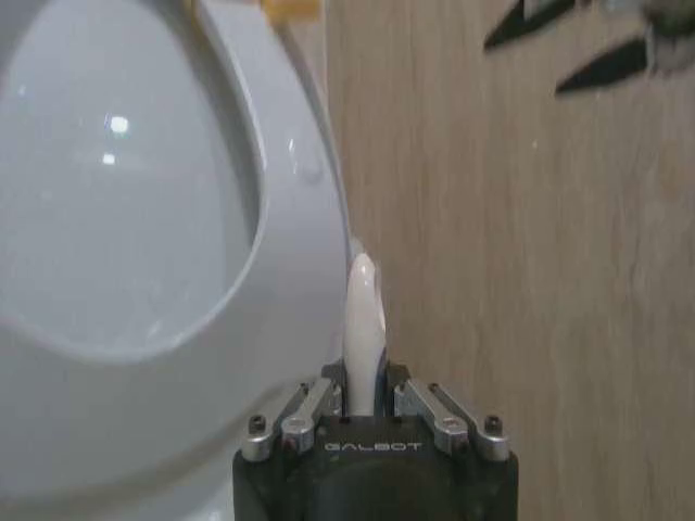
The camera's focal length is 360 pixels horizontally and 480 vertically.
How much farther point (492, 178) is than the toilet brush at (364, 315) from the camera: 39.8 centimeters.
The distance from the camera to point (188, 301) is 29.8 centimeters.
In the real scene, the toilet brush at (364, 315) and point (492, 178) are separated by 47.7 centimeters, point to point.
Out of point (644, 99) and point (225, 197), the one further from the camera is point (644, 99).
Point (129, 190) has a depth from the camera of 29.8 centimeters.
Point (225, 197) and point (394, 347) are 46.6 centimeters apart.
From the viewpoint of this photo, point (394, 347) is 71.8 centimeters away.
